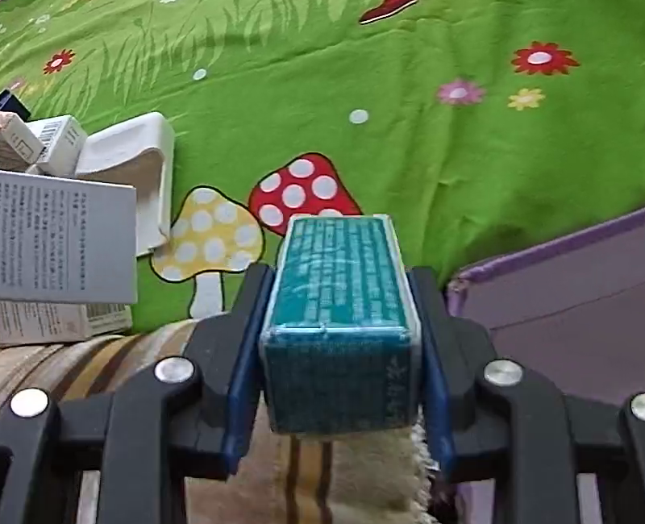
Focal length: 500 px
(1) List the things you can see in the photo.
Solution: A gripper, a teal box, several white boxes, a white open container, a striped cloth, a green printed fabric and a purple-edged item.
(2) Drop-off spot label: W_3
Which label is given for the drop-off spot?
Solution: W_3
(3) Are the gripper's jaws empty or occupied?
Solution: Occupied
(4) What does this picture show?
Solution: A gripper holds a small teal box above a striped cloth, with a green mushroom-and-flower print fabric behind it and some white boxes to the left.
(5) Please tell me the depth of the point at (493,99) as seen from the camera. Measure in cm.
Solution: ~22.9cm.
